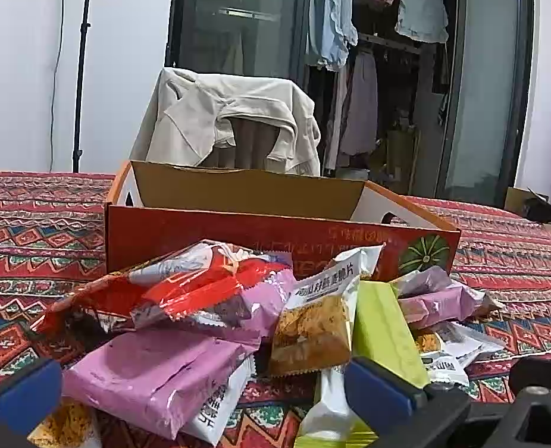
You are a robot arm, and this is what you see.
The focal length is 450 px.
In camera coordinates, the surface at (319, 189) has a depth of 0.60 m.
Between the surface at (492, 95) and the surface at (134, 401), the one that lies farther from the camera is the surface at (492, 95).
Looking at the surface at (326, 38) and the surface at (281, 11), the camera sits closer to the surface at (281, 11).
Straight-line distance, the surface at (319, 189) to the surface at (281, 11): 1.84 m.
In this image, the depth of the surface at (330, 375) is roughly 0.23 m.
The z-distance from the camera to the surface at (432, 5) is 2.94 m.
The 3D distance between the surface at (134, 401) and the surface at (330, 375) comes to 0.11 m.
